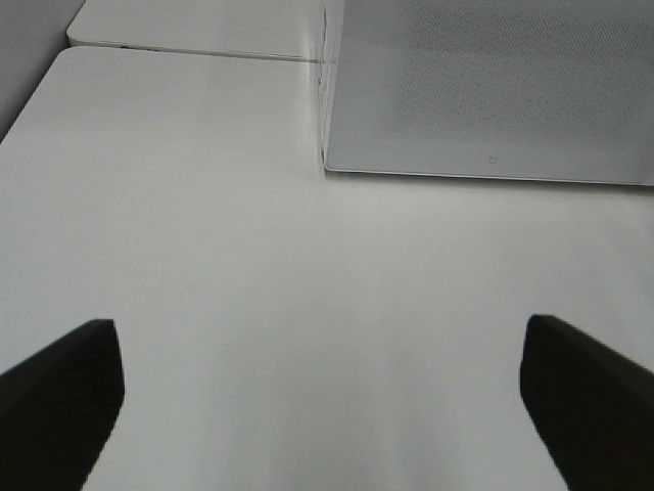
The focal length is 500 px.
The gap from the gripper tips to the microwave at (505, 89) is around 0.362 metres.
